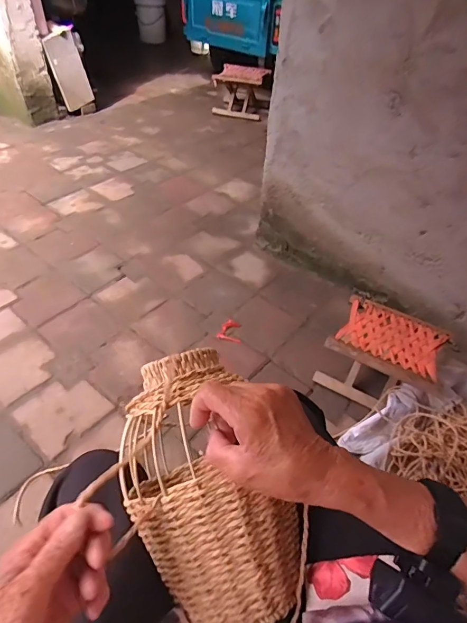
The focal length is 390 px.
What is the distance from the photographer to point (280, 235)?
150.4 cm

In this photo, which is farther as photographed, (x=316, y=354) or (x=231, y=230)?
(x=231, y=230)

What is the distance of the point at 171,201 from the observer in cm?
178.4

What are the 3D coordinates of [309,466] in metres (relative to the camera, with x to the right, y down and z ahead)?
(0.057, 0.117, 0.297)

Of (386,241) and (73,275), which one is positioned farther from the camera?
(73,275)

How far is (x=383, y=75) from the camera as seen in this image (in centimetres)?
97.7

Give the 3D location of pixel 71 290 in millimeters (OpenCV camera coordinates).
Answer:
(-552, -71, 1341)

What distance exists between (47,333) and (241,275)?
697 mm

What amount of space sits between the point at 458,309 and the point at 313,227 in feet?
1.76

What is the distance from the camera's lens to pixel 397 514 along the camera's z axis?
0.971 feet

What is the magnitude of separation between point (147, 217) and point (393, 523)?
1.56 meters

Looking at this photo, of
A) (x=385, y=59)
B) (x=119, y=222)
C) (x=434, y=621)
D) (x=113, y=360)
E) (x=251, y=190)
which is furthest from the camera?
(x=251, y=190)

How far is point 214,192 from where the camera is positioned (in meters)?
1.86

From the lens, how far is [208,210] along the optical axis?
1.75 meters

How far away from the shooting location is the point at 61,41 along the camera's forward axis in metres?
2.17

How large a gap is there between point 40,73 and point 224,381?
8.213 feet

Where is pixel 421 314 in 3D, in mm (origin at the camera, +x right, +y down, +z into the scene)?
(627, 11, 1317)

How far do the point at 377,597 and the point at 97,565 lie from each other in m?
0.21

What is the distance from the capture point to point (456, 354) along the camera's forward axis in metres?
1.32

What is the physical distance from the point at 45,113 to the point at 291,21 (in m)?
1.85

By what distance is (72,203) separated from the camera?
1748mm

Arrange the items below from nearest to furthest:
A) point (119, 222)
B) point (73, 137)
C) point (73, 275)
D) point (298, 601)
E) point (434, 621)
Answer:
point (434, 621), point (298, 601), point (73, 275), point (119, 222), point (73, 137)

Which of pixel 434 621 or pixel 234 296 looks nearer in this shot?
pixel 434 621
